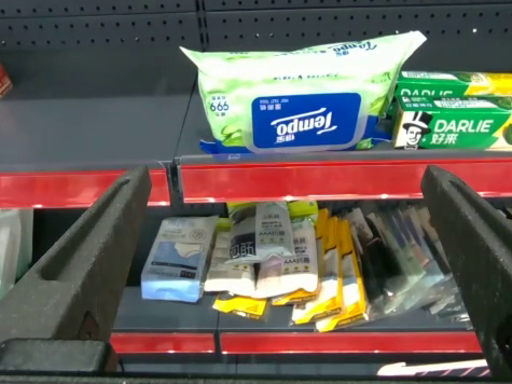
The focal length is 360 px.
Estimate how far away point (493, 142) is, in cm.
34.8
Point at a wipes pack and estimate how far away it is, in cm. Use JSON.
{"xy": [302, 93], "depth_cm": 29.0}
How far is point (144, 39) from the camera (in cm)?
58.0
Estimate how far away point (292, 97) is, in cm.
29.3
